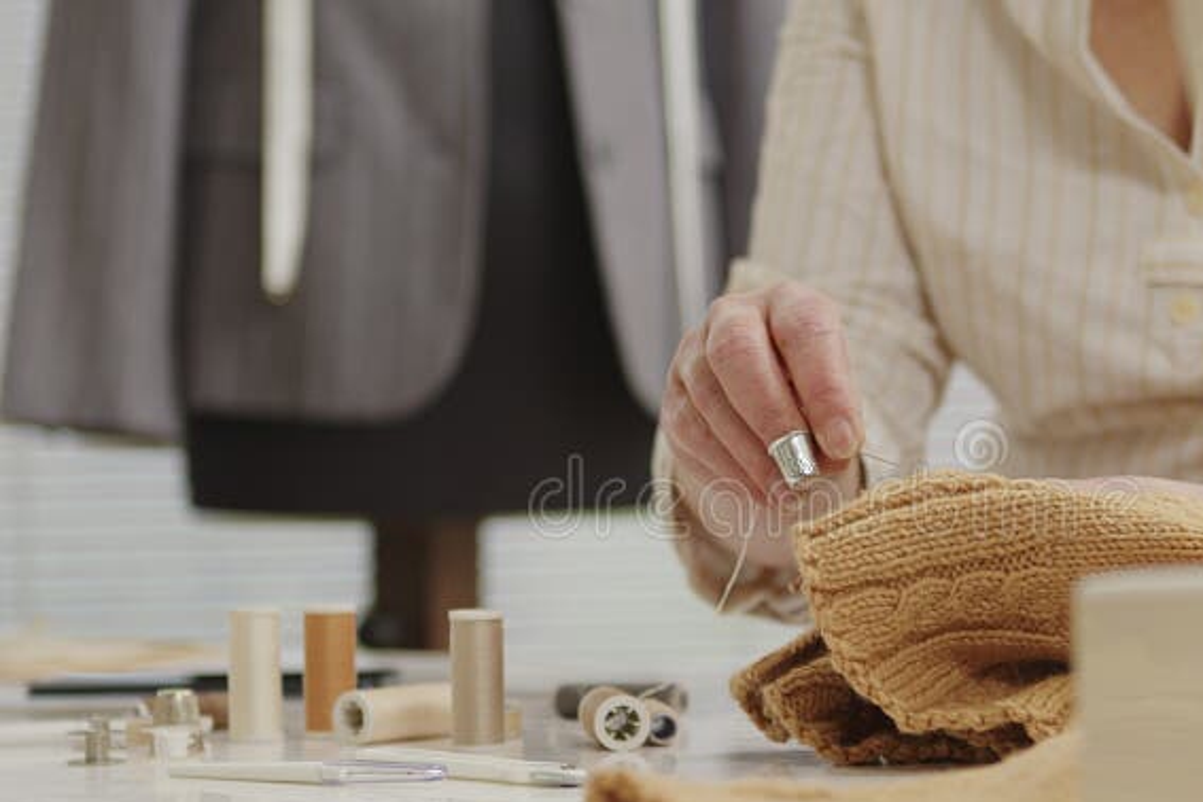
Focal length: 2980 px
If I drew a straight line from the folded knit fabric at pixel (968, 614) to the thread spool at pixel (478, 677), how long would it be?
22.0 cm

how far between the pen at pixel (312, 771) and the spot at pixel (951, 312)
54.8 cm

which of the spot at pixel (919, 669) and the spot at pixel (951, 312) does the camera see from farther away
the spot at pixel (951, 312)

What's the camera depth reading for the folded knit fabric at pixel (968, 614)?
103.4 cm

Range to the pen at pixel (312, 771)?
104.2 cm

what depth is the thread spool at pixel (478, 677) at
115.0 cm

